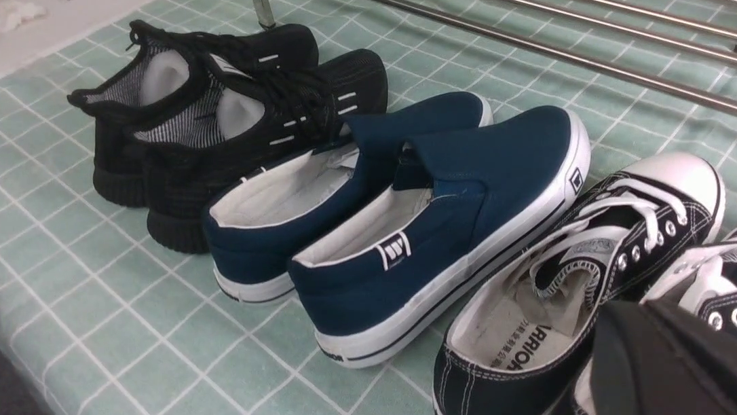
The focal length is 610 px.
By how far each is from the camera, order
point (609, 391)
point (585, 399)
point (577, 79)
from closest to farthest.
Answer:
point (609, 391)
point (585, 399)
point (577, 79)

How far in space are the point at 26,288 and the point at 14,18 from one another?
0.440 m

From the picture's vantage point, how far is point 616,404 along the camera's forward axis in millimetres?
80

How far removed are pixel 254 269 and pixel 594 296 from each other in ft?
0.740

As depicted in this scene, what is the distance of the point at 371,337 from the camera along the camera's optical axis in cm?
37.4

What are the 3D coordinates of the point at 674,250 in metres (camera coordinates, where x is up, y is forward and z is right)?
(-0.026, 0.367, 0.185)

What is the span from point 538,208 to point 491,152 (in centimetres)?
5.6

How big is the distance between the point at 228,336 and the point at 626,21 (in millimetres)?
536

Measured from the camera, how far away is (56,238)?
56.0 cm

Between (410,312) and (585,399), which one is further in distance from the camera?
(410,312)

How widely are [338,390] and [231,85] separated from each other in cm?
25.3

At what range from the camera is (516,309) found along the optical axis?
38.9 centimetres

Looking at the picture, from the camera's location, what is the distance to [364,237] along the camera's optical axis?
41.7cm

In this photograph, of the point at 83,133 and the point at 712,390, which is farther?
the point at 83,133

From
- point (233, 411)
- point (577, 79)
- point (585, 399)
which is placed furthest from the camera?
point (577, 79)

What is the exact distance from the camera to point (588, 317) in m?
0.331

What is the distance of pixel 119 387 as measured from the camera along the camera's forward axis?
43.7 cm

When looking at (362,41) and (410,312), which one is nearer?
(410,312)

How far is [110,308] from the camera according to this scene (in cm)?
49.1

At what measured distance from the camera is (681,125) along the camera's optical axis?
542 mm

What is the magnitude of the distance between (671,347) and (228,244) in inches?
13.98

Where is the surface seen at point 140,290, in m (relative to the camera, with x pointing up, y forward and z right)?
(-0.066, 0.500, -0.181)

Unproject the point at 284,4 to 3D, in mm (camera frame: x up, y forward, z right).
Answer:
(267, 815, -111)
